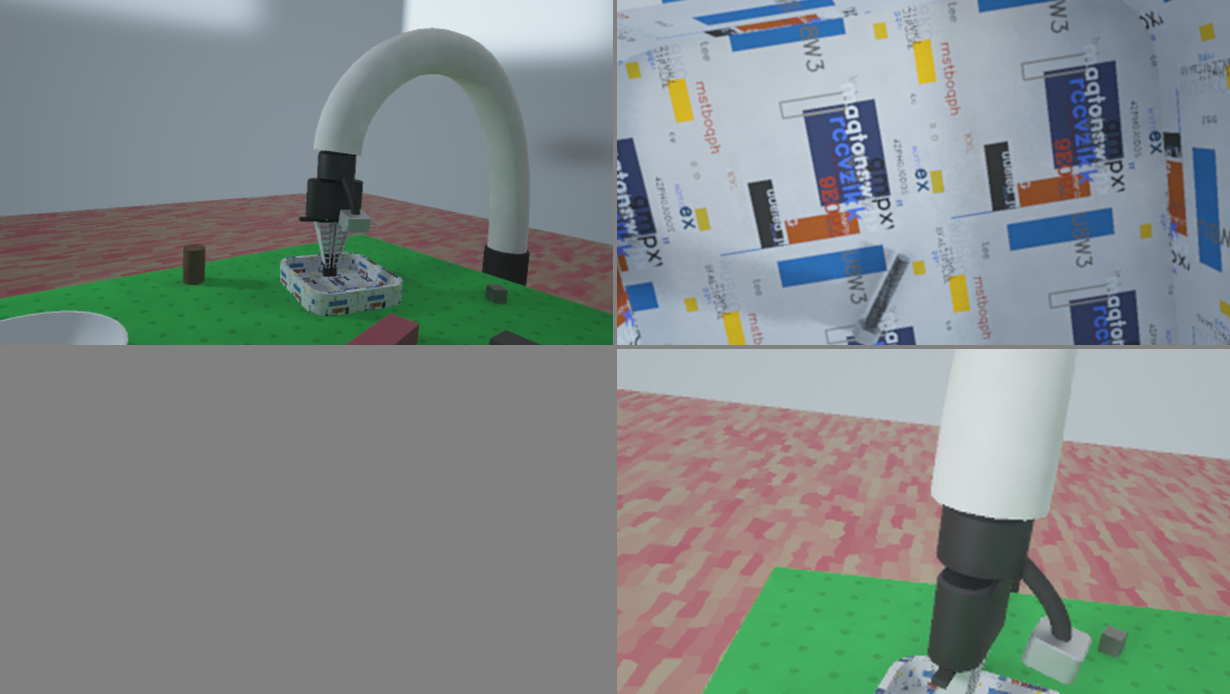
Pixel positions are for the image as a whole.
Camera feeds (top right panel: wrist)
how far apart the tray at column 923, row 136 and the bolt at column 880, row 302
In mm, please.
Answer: roughly 44 millimetres
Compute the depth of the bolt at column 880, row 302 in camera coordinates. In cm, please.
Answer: roughly 10.9 centimetres
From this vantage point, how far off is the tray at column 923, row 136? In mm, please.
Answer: roughly 109 millimetres
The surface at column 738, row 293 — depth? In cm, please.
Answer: roughly 11.2 centimetres
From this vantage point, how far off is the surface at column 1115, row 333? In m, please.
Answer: roughly 0.118 metres
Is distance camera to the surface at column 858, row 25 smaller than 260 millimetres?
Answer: yep
